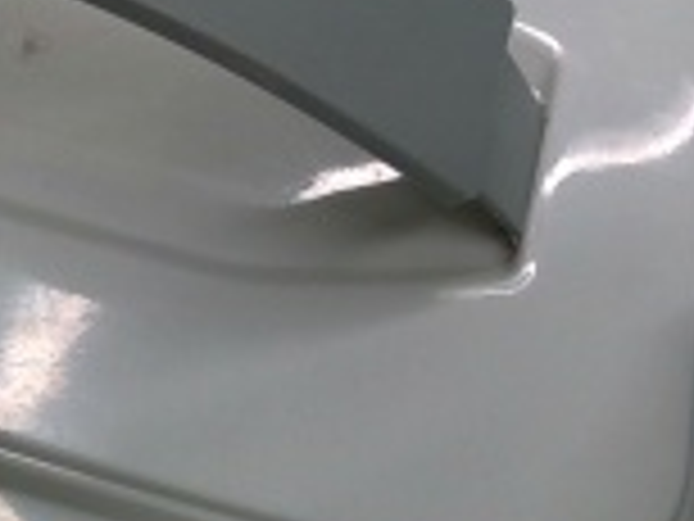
<question>Guess how far pixel <378, 233> is from the lens. Roughly is fine.</question>
<answer>5 inches</answer>
<question>Looking at this photo, what's the depth of pixel <106, 265>? Roughly is fine.</question>
<answer>5 inches</answer>
<question>Camera distance of pixel <283, 138>? Roughly is fine.</question>
<answer>6 inches</answer>
<question>Camera-wise, pixel <369, 518> or pixel <260, 265>, which is closer?</question>
<answer>pixel <369, 518></answer>
<question>Depth of pixel <56, 323> from the viewer? Roughly is fine.</question>
<answer>5 inches</answer>
